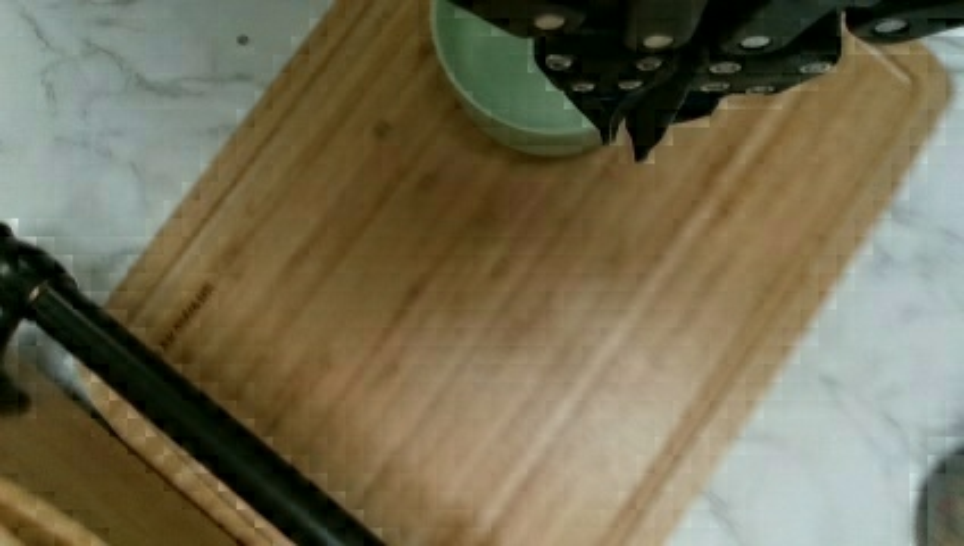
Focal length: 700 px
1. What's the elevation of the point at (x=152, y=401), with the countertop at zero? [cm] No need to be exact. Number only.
9
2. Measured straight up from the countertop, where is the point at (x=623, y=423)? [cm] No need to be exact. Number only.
2
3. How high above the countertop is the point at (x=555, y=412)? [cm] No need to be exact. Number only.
2
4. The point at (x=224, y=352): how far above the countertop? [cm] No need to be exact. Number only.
2
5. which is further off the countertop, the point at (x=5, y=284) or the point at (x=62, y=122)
point at (x=5, y=284)
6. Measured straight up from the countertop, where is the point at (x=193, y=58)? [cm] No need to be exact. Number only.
0
